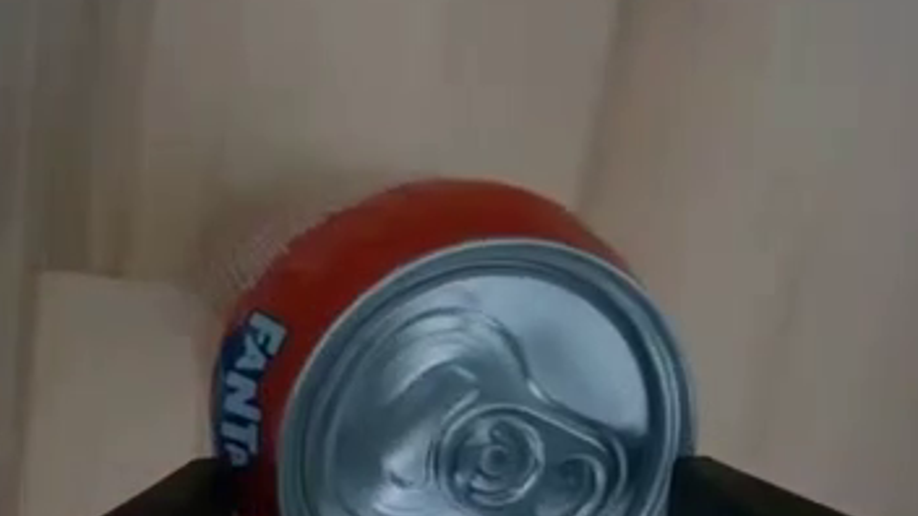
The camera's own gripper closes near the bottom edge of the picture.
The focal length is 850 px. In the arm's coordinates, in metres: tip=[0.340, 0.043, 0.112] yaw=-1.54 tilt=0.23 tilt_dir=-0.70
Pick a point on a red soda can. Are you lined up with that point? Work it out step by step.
Red soda can: pixel (449, 452)
Going straight down, the gripper lands at: (441, 501)
Error right in the image ~ -0.001 m
Error up in the image ~ 0.008 m
Image right, in the arm's axes = (cos(yaw), sin(yaw)) = (cos(-1.54), sin(-1.54)) = (0.031, -1.000)
Image up, in the arm's axes = (-sin(yaw), cos(yaw)) = (1.000, 0.031)
Move = error right * image right + error up * image up = -0.001 * (0.031, -1.000) + 0.008 * (1.000, 0.031) = (0.008, 0.001) m
Goal = tip + move = (0.340, 0.043) + (0.008, 0.001) = (0.348, 0.044) m
Distance to move = sqrt(0.008**2 + 0.001**2) = 0.008 m
Lined up (within 0.02 m)? 0.008 < 0.02, so yes
